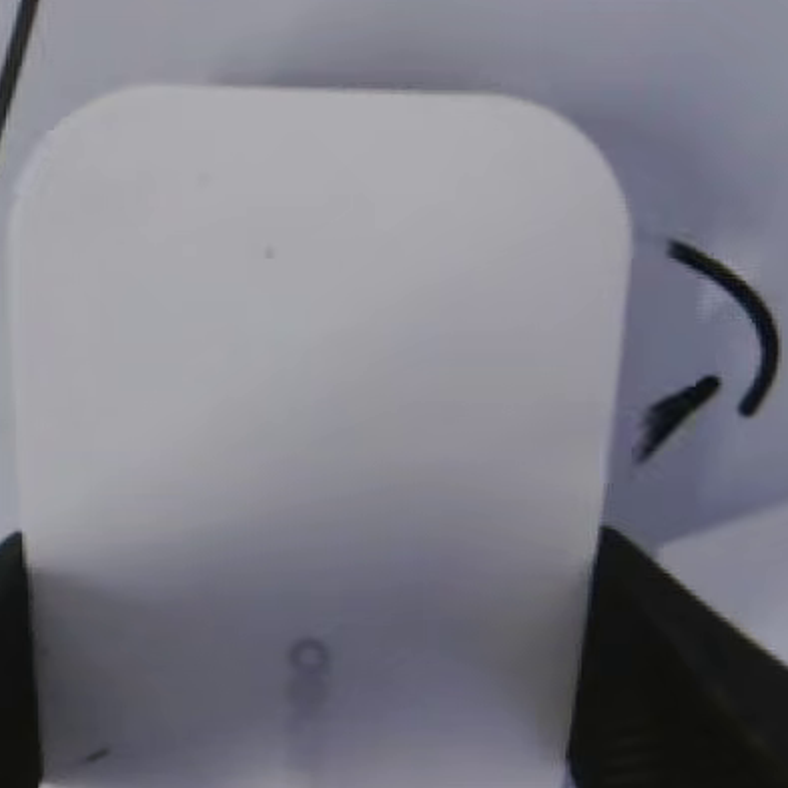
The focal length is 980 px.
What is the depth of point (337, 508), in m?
0.10
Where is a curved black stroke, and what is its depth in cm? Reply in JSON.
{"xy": [766, 335], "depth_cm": 14.2}
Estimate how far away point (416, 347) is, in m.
0.10
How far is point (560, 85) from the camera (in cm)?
13.5
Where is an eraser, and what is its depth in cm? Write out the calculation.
Location: (311, 379)
Edges: (21, 493), (602, 493)
Size in the image = 602 − 21 = 581 px
True size ≈ 6.1 cm
Depth = focal length × true size / size in the image = 980 × 6.1 / 581 = 10.3 cm
